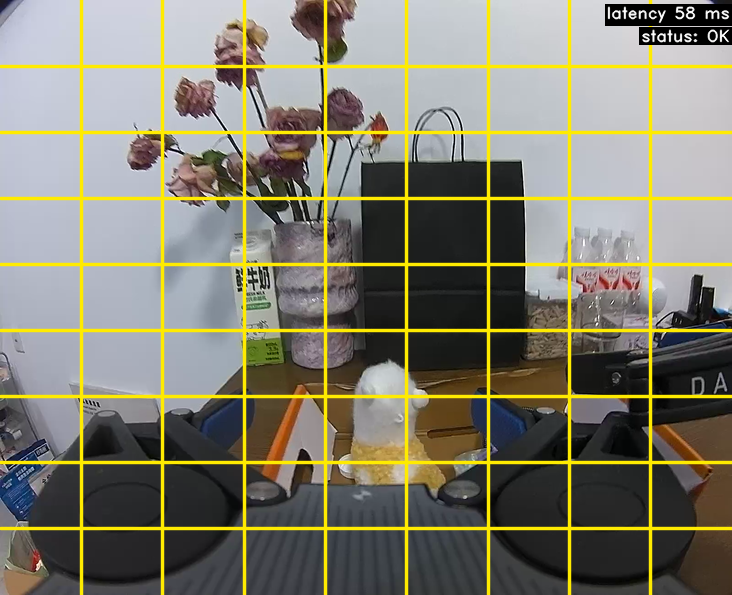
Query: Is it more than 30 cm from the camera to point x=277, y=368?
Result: Yes.
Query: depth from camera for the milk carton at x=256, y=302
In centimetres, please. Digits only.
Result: 56.3
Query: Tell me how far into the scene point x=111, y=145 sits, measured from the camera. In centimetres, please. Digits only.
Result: 61.1
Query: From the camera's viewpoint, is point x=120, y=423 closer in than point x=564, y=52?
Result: Yes.
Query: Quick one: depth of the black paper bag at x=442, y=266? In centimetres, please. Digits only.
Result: 50.8
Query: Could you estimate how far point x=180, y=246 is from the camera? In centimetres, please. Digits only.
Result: 65.8
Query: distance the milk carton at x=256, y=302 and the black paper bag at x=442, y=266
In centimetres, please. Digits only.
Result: 31.0
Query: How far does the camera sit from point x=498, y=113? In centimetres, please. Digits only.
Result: 53.3
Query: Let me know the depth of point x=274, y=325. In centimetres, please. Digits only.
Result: 57.6
